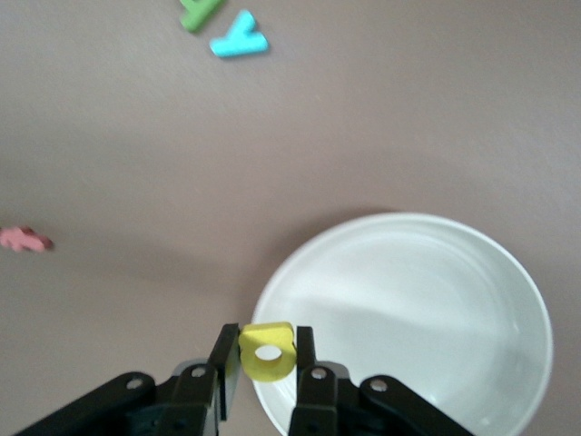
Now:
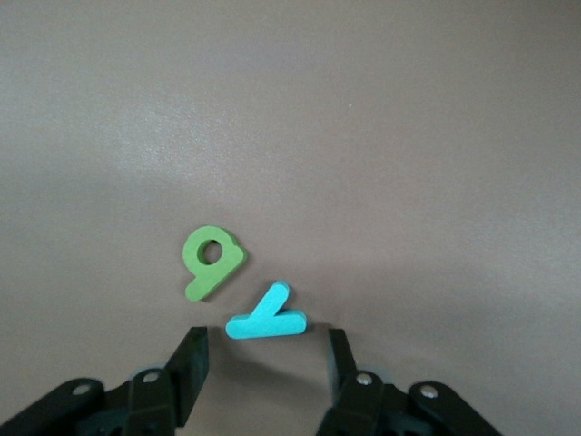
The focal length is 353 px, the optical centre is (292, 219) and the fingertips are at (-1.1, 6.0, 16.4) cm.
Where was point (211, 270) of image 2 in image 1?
[198, 4]
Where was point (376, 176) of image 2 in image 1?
out of view
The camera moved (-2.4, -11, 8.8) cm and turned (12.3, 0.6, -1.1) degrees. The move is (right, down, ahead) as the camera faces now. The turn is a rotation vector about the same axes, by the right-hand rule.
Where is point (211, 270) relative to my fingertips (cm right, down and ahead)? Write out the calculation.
Match in image 1: (198, 4)
Lens distortion: small
With the camera's turn undone = (198, 4) rotated by (-12.3, -0.6, 1.1) degrees = (206, 95)
Disparity in y = 95 - 270 = -175 px
Pixels from centre = 95 - 219 = -124 px
Depth = (focal length * move down - pixels from centre * move ahead) / disparity = (353 * (-11) - (-124) * 8.8) / (-175) = (-3883 - (-1091.2)) / (-175) = -2791.8 / (-175) = 16.0 cm
Right of the camera = (x - centre x) * depth / focal length = (211 - 292) * 16.0 / 353 = -3.7 cm
Down from the camera = (y - centre y) * depth / focal length = (270 - 219) * 16.0 / 353 = 2.3 cm
From the fingertips = (right, down, depth) - fingertips = (-3.7, 2.3, 16.0) - (-1.1, 6.0, 16.4) = (-2.6, -3.7, -0.4) cm
Between the fingers? no
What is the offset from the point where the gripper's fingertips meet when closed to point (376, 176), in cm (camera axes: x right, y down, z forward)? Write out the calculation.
Match in image 1: out of view, so can't triangulate
Depth by eye ≈ 15.9 cm
Right of the camera = (x - centre x) * depth / focal length = (376 - 292) * 15.9 / 353 = 3.8 cm
Down from the camera = (y - centre y) * depth / focal length = (176 - 219) * 15.9 / 353 = -1.9 cm
From the fingertips = (right, down, depth) - fingertips = (3.8, -1.9, 15.9) - (-1.1, 6.0, 16.4) = (4.9, -7.9, -0.5) cm
Between the fingers? no
